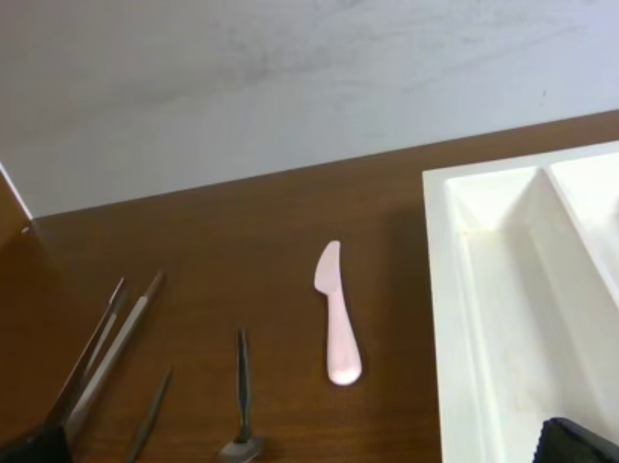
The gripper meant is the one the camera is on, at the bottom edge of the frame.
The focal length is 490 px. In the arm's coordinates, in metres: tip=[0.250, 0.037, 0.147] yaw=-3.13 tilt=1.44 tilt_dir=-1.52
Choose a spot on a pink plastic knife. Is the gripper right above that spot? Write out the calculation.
Pink plastic knife: at (339, 310)
Where the gripper would land: below the image
Offset right in the image ≈ -0.012 m
Offset up in the image ≈ 0.225 m
Image right, in the arm's axes = (cos(yaw), sin(yaw)) = (cos(-3.13), sin(-3.13)) = (-1.000, -0.012)
Image up, in the arm's axes = (-sin(yaw), cos(yaw)) = (0.012, -1.000)
Move = offset right × image right + offset up × image up = -0.012 × (-1.000, -0.012) + 0.225 × (0.012, -1.000) = (0.015, -0.225) m
Goal = tip + move = (0.250, 0.037) + (0.015, -0.225) = (0.265, -0.188) m
Distance to move = √(0.015² + (-0.225)²) = 0.225 m
Lined up (within 0.02 m)? 0.225 ≥ 0.02, so no
